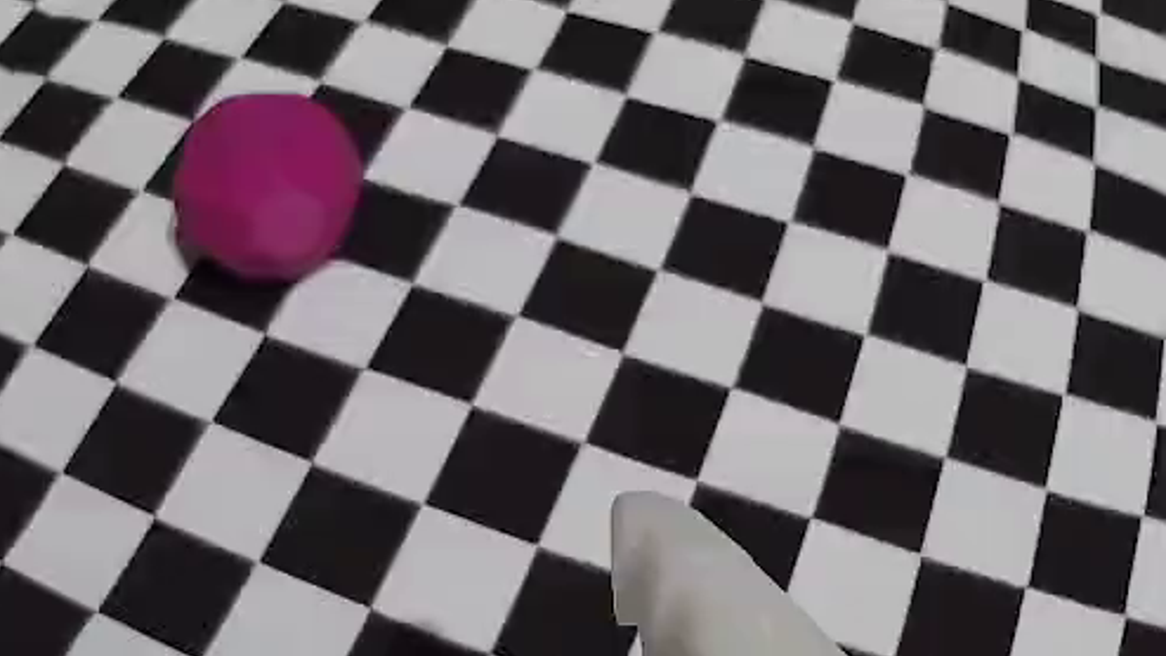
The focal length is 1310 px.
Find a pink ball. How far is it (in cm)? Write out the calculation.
Location: (272, 168)
Edge pixels: (175, 187), (359, 187)
Apparent size = 359 - 175 = 184 px
True size ≈ 3.3 cm
Depth = focal length * true size / apparent size = 1310 * 3.3 / 184 = 23.5 cm
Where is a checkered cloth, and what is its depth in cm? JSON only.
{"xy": [765, 208], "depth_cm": 24.6}
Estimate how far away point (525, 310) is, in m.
0.233
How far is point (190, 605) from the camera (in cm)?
19.9
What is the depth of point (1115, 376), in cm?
21.9
